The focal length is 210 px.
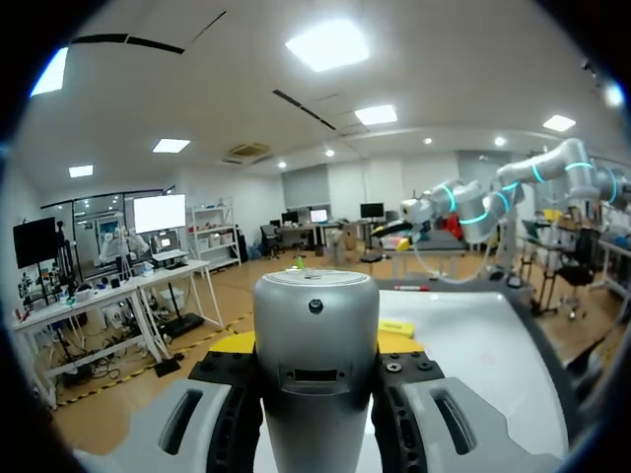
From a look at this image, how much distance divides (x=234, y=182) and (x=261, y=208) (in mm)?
1082

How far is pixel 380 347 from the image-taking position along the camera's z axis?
3.41 inches

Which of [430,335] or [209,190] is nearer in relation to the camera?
[430,335]

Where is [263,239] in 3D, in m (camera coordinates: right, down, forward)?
(-1.515, -0.106, 5.454)

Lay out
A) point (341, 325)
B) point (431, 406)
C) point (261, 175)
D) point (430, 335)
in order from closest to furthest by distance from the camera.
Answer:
1. point (431, 406)
2. point (341, 325)
3. point (430, 335)
4. point (261, 175)

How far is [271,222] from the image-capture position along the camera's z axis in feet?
19.241

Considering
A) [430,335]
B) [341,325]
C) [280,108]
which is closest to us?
[341,325]

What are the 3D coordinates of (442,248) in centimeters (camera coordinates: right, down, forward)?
(96.8, 3.9, 146.4)

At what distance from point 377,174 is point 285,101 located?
10.514 feet

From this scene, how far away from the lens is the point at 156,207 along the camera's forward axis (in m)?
1.608

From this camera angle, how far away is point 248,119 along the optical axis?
8.578 ft

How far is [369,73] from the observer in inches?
67.70

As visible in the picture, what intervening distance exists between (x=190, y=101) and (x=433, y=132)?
4097 mm

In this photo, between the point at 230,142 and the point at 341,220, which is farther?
the point at 341,220

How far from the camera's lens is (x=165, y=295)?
2.270 meters

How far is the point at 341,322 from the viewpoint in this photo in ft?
0.227

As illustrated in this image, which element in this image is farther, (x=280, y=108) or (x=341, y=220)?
(x=341, y=220)

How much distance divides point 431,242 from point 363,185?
3627 mm

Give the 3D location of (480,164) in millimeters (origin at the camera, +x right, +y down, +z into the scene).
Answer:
(3940, -1968, 3741)

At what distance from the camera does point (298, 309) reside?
0.225 feet

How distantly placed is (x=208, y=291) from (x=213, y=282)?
0.485m

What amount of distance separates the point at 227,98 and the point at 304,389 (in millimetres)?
2825

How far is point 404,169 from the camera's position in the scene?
458.7 centimetres
